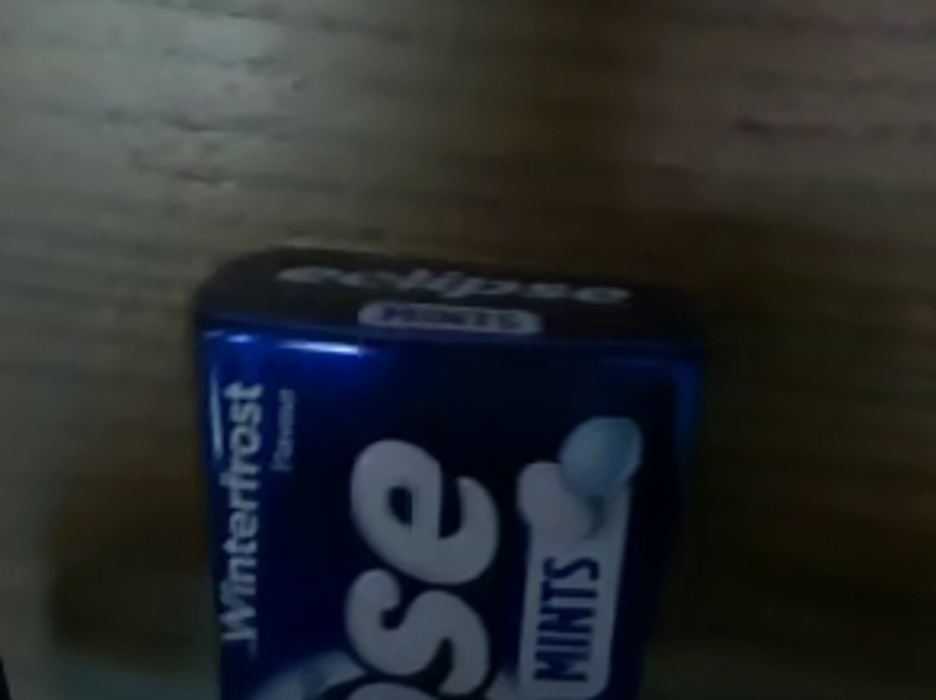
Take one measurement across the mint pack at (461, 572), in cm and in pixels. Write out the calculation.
Real size ≈ 3.4 cm
Endpoints: (215, 572), (659, 572)
Size in the image = 659 - 215 = 444 px
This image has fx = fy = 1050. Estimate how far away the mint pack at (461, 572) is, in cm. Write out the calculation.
Depth = focal length * real size / size in the image = 1050 * 3.4 / 444 = 8.0 cm
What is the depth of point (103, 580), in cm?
10.6
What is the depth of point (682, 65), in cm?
9.2
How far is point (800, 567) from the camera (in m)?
0.103
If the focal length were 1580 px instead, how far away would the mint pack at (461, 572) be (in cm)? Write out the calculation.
Depth = focal length * real size / size in the image = 1580 * 3.4 / 444 = 12.1 cm
